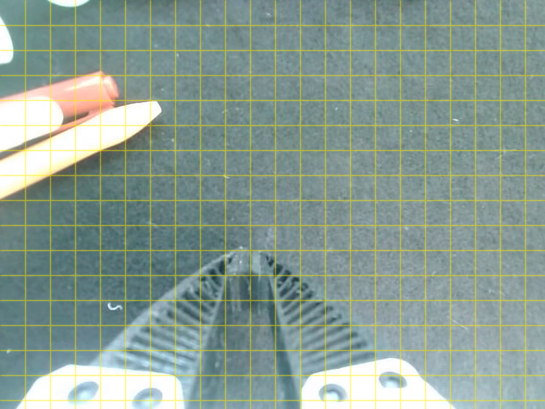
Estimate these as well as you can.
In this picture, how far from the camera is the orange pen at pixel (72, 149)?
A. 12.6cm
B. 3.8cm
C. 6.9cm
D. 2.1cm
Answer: A.
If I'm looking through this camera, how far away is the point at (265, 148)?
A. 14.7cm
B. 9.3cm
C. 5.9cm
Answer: A.
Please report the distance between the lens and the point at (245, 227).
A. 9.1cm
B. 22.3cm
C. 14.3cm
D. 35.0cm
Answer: C.
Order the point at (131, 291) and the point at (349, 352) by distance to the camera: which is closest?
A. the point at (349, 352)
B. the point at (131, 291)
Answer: A.
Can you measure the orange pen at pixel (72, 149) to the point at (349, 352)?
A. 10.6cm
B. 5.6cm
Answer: A.
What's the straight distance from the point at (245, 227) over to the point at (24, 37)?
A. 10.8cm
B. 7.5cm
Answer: A.
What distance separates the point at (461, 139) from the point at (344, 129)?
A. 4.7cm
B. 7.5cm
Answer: A.
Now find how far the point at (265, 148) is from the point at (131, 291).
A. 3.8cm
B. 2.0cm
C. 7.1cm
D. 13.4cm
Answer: C.
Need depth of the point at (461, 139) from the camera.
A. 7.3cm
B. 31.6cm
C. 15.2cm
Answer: C.
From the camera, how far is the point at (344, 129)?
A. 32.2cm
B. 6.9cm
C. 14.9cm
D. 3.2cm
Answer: C.
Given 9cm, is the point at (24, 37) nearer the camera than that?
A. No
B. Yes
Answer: A.
